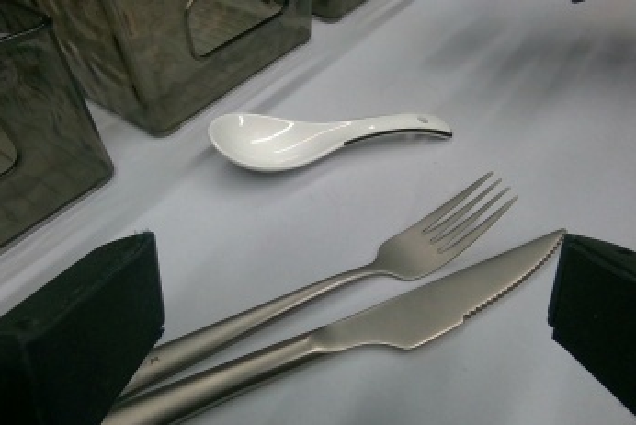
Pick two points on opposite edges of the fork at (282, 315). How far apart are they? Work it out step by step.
Physical span ≈ 17.9 cm
Edge pixels: (121, 400), (489, 207)
Apparent span = √((489 − 121)² + (400 − 207)²) = 416 px
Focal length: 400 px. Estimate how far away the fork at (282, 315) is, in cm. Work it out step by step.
Depth = focal length × physical span ÷ apparent span = 400 × 17.9 ÷ 416 = 17.2 cm
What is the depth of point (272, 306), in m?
0.16
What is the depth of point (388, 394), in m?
0.14
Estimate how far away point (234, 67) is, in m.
0.24
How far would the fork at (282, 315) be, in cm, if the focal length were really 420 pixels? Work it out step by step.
Depth = focal length × physical span ÷ apparent span = 420 × 17.9 ÷ 416 = 18.1 cm
